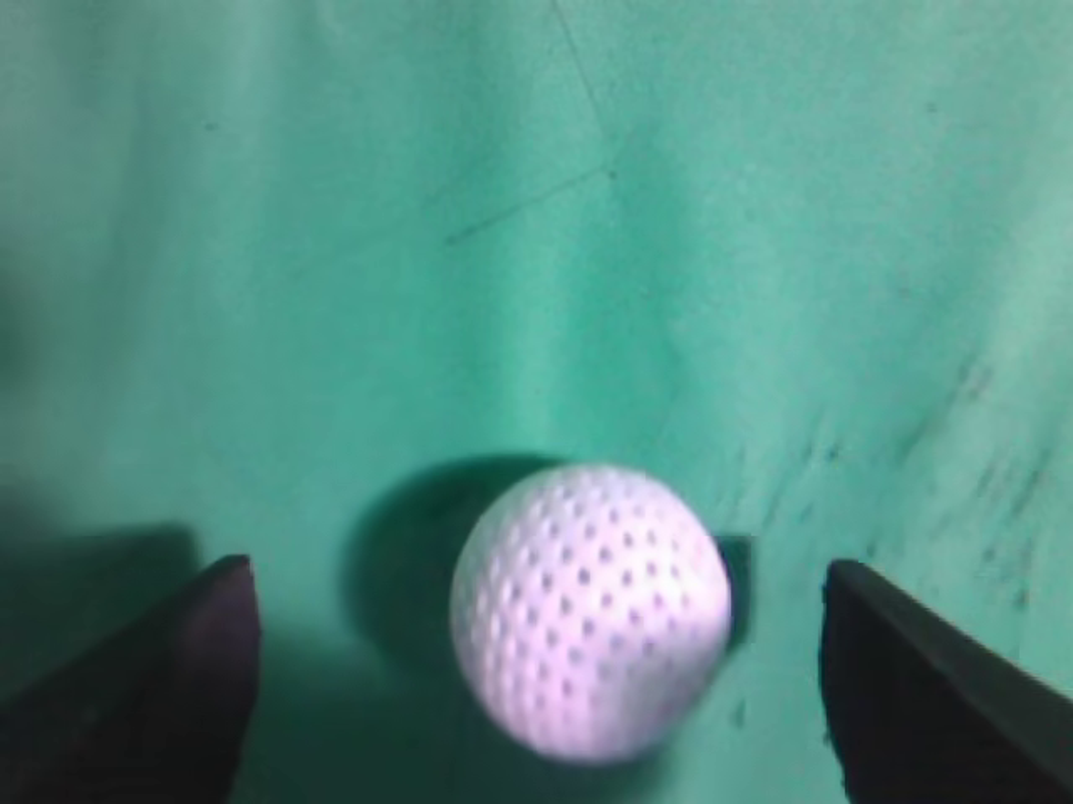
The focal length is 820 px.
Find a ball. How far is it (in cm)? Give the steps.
Location: (590, 612)
Endpoints: (496, 725), (678, 497)
Size in the image = sqrt((678 - 496)^2 + (725 - 497)^2) = 292 px
Physical size: about 4.2 cm
Depth = focal length * physical size / size in the image = 820 * 4.2 / 292 = 11.8 cm
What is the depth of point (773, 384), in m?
0.144
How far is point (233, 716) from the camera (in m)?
0.108
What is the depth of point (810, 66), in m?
0.133
